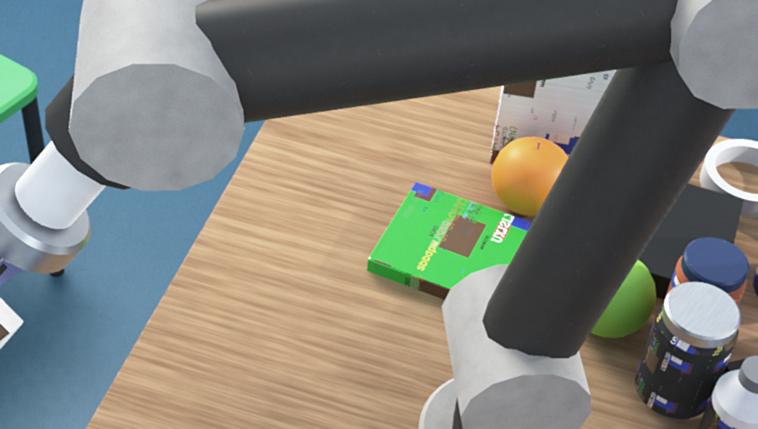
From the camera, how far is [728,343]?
1097mm

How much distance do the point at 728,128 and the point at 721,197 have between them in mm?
1567

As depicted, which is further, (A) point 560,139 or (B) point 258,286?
(A) point 560,139

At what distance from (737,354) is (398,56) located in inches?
24.16

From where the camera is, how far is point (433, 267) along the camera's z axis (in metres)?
1.249

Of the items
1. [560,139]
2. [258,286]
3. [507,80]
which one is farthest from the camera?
[560,139]

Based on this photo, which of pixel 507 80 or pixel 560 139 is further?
pixel 560 139

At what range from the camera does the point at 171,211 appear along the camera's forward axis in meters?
2.532

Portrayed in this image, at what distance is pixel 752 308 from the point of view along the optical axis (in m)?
1.263

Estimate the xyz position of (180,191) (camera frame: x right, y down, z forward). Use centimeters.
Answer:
(-39.9, -4.6, 257.3)

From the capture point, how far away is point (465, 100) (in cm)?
145.7

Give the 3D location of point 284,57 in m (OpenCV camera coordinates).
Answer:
(-0.056, -0.093, 0.756)

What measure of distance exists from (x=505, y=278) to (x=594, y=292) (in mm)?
77

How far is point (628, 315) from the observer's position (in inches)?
46.29

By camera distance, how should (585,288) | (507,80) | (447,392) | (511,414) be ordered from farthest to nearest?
1. (447,392)
2. (511,414)
3. (585,288)
4. (507,80)

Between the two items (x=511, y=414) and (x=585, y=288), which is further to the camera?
(x=511, y=414)

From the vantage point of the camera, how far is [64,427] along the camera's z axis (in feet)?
7.087

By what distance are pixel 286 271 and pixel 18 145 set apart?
1.538 meters

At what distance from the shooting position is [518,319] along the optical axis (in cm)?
95.1

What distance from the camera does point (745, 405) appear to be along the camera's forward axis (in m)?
1.061

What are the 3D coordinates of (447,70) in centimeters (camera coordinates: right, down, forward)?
(4.1, -8.6, 76.2)

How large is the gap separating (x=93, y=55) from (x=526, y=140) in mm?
641

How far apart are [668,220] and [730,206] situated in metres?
0.074
